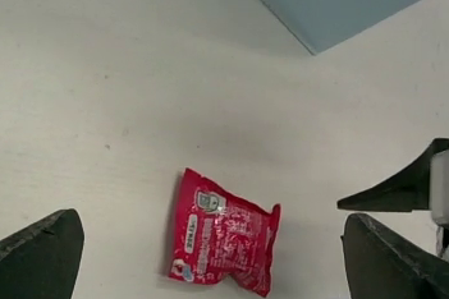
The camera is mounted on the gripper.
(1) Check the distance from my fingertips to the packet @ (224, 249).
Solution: 257 mm
